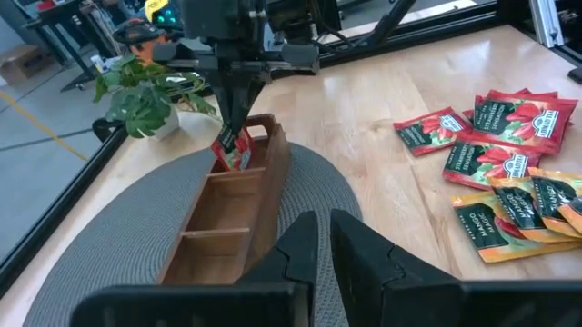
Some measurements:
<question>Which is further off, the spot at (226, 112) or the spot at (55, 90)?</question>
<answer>the spot at (55, 90)</answer>
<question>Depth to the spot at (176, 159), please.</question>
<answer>0.492 m</answer>
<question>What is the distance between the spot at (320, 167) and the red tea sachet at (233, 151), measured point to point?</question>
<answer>0.108 m</answer>
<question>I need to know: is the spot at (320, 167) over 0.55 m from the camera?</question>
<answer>no</answer>
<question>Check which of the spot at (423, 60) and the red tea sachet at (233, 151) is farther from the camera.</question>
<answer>the spot at (423, 60)</answer>
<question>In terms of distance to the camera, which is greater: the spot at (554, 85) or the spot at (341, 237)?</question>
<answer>the spot at (554, 85)</answer>
